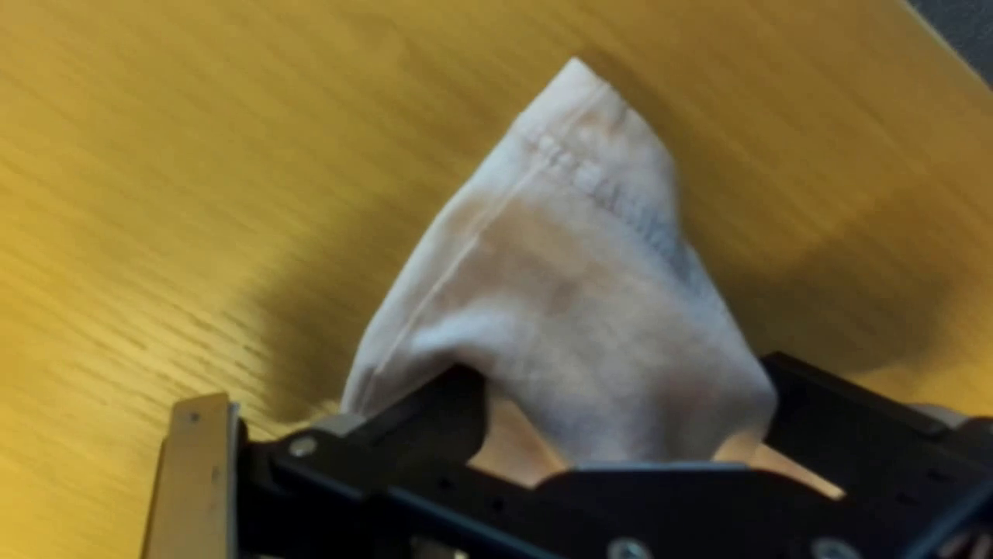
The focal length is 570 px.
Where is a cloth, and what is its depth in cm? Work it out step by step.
Position in the image: (553, 292)
Endpoints: (438, 216), (739, 459)
Span in the image = √((739 - 438)² + (459 - 216)²) = 387 px
Real span ≈ 9.2 cm
Depth = focal length · real span / span in the image = 570 · 9.2 / 387 = 13.6 cm
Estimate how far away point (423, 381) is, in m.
0.128
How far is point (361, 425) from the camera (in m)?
0.111
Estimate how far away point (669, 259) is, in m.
0.128
